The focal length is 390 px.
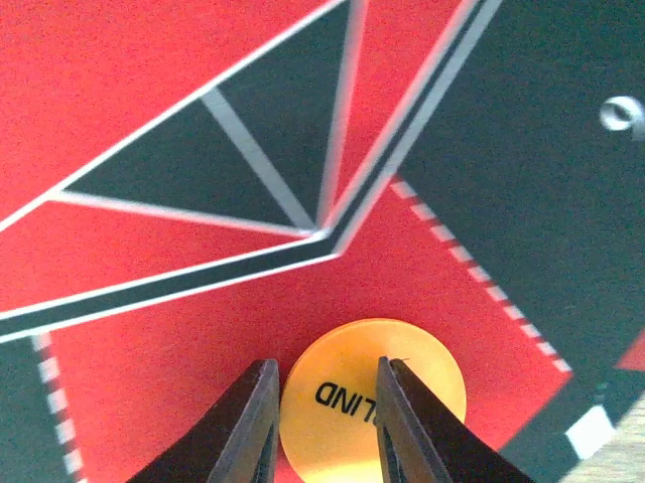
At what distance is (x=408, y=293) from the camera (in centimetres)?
10.0

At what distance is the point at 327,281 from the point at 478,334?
0.145 feet

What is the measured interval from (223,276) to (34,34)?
0.206 feet

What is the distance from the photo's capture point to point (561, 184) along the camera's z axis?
0.104m

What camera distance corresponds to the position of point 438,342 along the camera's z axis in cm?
10.0

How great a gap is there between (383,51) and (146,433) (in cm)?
10.6

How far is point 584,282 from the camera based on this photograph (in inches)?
4.28

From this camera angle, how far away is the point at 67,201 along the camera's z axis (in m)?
0.084

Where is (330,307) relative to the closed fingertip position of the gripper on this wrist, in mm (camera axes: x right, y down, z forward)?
(1, -18, 2)

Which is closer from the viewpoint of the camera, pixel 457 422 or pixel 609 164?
pixel 457 422

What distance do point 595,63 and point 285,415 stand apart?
120 mm

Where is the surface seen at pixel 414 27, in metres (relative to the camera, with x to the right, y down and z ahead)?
(0.022, -0.051, 0.093)

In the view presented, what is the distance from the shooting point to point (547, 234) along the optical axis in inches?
4.14

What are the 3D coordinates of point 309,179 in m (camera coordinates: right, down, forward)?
(-0.003, -0.015, 0.092)

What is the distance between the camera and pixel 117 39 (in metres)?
0.082

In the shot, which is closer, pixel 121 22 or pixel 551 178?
pixel 121 22

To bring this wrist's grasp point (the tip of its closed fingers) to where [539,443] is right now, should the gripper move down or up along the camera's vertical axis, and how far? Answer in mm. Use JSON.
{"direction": "down", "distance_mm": 24}

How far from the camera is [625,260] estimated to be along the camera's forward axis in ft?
0.362

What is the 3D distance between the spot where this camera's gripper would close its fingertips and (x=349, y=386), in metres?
0.006

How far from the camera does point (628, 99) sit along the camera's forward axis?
10.5 cm

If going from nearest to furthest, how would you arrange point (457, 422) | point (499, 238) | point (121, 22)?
point (457, 422) → point (121, 22) → point (499, 238)

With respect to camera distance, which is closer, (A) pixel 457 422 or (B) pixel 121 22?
(A) pixel 457 422

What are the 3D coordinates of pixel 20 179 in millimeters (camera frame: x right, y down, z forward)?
(-63, -13, 82)

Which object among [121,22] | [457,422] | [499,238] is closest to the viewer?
[457,422]

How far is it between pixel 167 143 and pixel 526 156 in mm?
88

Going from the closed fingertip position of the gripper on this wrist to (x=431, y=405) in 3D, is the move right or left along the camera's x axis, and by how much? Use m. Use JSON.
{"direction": "right", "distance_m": 0.018}
